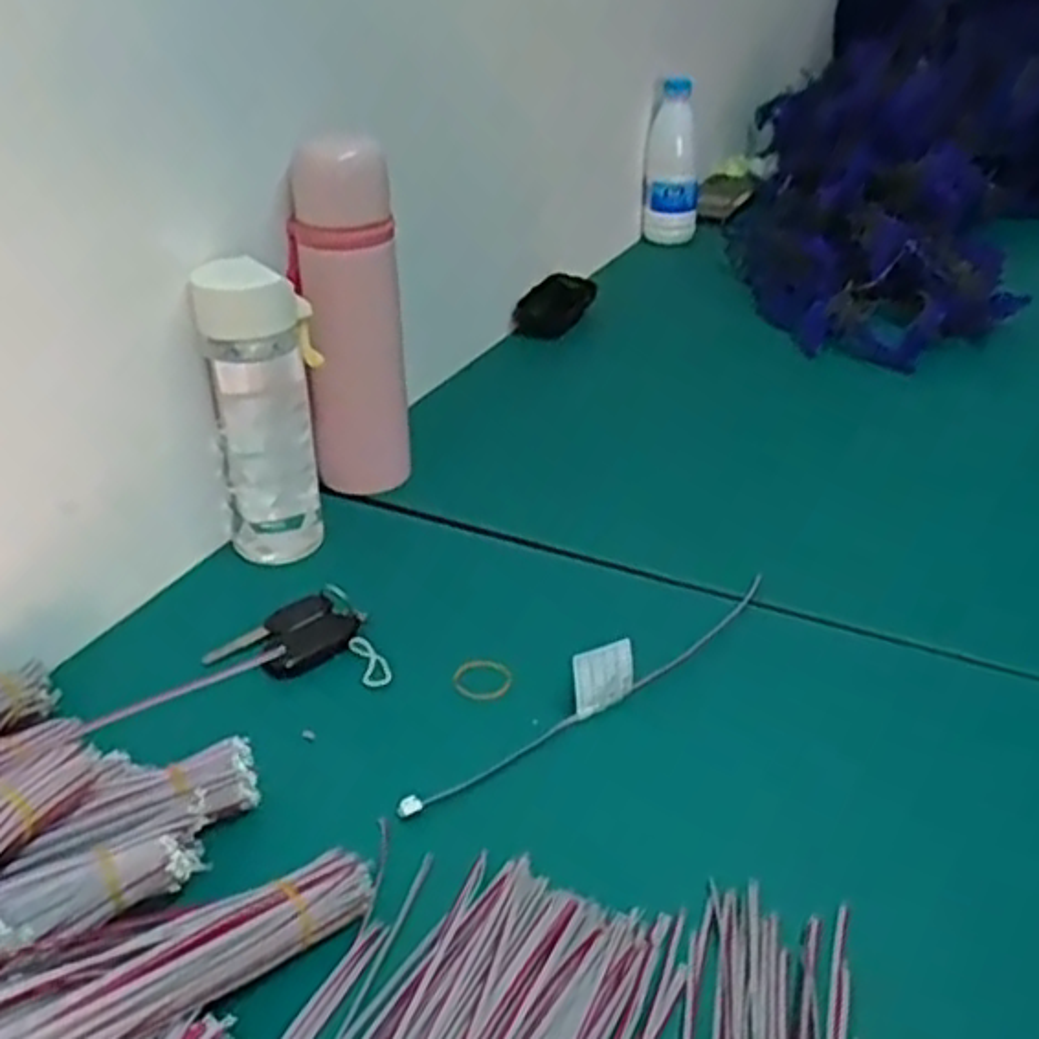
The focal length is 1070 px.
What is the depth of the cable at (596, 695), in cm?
58.2
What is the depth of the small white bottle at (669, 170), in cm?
123.1
